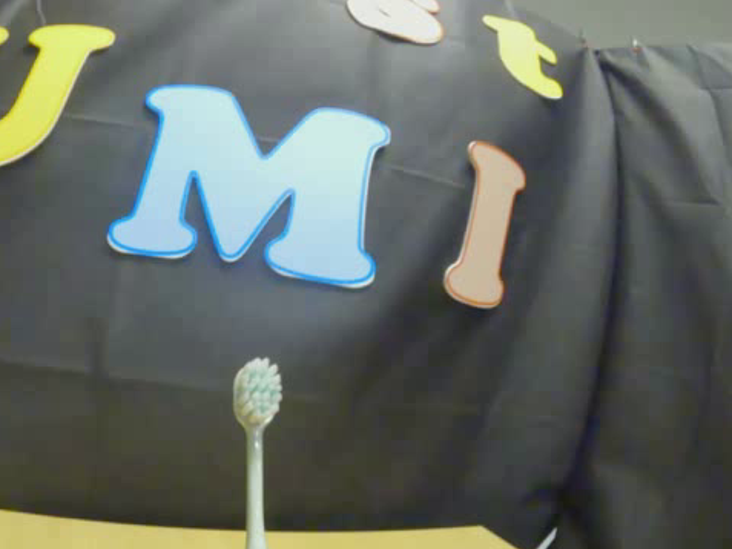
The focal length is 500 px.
Seen from the camera, the point at (186,213) lies at a depth of 75.5 cm.
Seen from the camera, the point at (428,105) lies at a depth of 102.3 cm.
Seen from the camera, the point at (26,167) lies at a depth of 62.4 cm.
Seen from the camera, the point at (530,275) lies at a depth of 109.8 cm.
Seen from the camera, the point at (293,230) lies at a depth of 84.1 cm.
Seen from the camera, the point at (161,508) lies at a depth of 66.0 cm.
